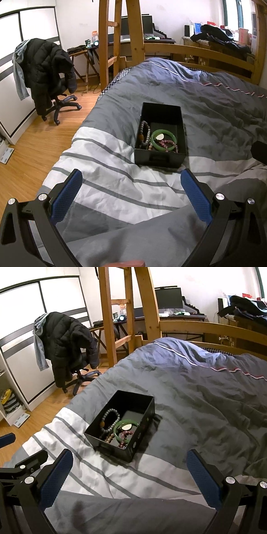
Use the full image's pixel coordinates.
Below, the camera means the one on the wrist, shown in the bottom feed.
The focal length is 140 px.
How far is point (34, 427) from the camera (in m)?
1.36
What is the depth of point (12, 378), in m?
1.34
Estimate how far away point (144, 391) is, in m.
0.47
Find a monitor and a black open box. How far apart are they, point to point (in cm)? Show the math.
Monitor: at (168, 296), depth: about 132.3 cm
Black open box: at (141, 429), depth: about 33.6 cm
Offset in the image plane: about 165.7 cm
Depth offset = 132.3 - 33.6 = 98.7 cm
Straight-line distance = sqrt(offset in the image plane^2 + depth offset^2) = sqrt(165.7^2 + 98.7^2) = 192.9 cm
